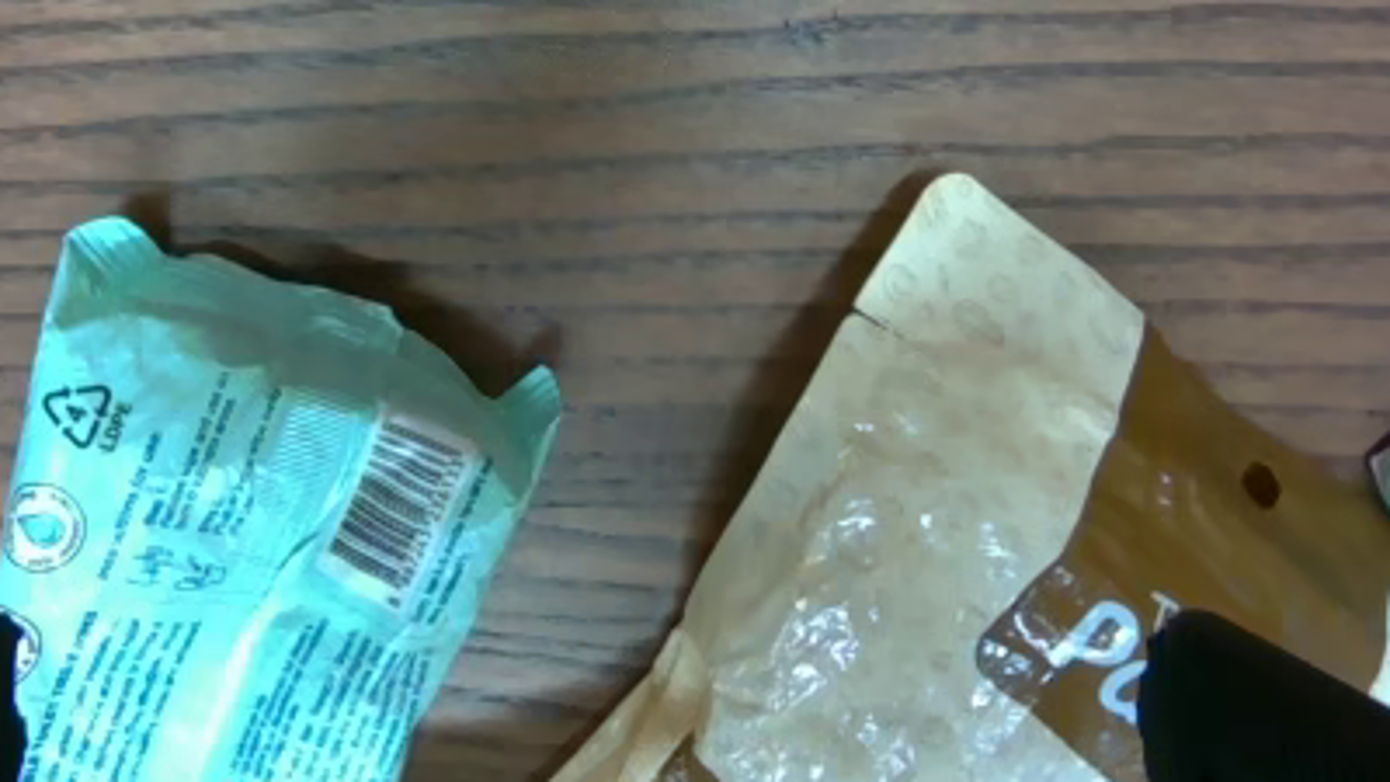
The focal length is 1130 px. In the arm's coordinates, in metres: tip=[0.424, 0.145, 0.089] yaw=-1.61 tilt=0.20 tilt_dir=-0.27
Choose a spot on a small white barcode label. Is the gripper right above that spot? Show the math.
Small white barcode label: pixel (418, 453)
Going straight down, the gripper lands at: (581, 333)
Error right in the picture ≈ -0.026 m
Error up in the picture ≈ -0.012 m
Picture right, in the arm's axes = (cos(yaw), sin(yaw)) = (cos(-1.61), sin(-1.61)) = (-0.039, -0.999)
Picture up, in the arm's axes = (-sin(yaw), cos(yaw)) = (0.999, -0.039)
Move = error right × picture right + error up × picture up = -0.026 × (-0.039, -0.999) + (-0.012) × (0.999, -0.039) = (-0.011, 0.026) m
Goal = tip + move = (0.424, 0.145) + (-0.011, 0.026) = (0.413, 0.171) m
Distance to move = √((-0.011)² + 0.026²) = 0.028 m
Lined up (within 0.02 m)? 0.028 ≥ 0.02, so no
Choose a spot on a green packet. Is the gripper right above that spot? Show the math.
Green packet: pixel (272, 470)
Going straight down, the gripper lands at: (581, 333)
Error right in the picture ≈ -0.046 m
Error up in the picture ≈ -0.014 m
Picture right, in the arm's axes = (cos(yaw), sin(yaw)) = (cos(-1.61), sin(-1.61)) = (-0.039, -0.999)
Picture up, in the arm's axes = (-sin(yaw), cos(yaw)) = (0.999, -0.039)
Move = error right × picture right + error up × picture up = -0.046 × (-0.039, -0.999) + (-0.014) × (0.999, -0.039) = (-0.012, 0.046) m
Goal = tip + move = (0.424, 0.145) + (-0.012, 0.046) = (0.412, 0.191) m
Distance to move = √((-0.012)² + 0.046²) = 0.048 m
Lined up (within 0.02 m)? 0.048 ≥ 0.02, so no
